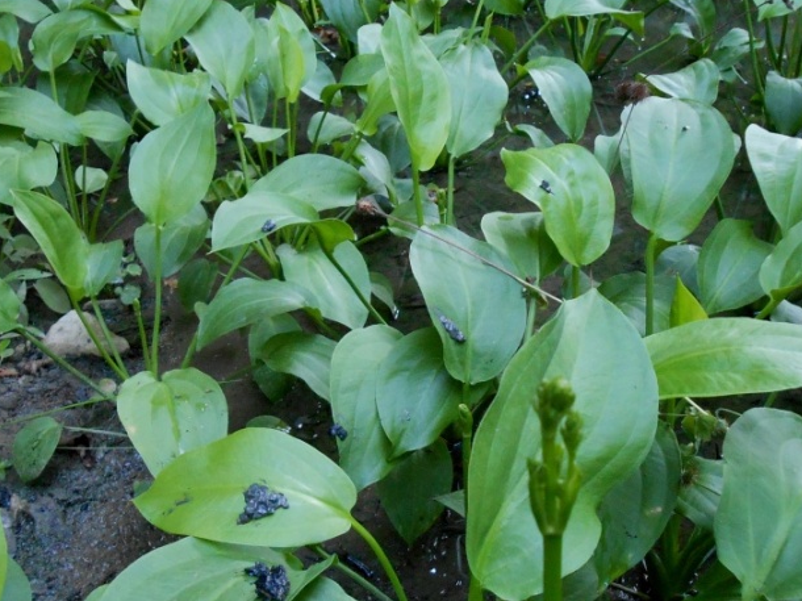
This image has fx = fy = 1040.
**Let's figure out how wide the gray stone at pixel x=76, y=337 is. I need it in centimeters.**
4 cm

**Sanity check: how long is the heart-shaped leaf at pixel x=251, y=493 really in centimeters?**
11 cm

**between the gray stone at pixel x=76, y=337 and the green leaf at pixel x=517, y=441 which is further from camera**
the gray stone

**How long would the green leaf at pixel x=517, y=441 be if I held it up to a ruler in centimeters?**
15 cm

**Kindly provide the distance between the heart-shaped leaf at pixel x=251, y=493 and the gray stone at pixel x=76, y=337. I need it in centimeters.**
46 cm

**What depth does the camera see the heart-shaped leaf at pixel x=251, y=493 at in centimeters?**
54 cm

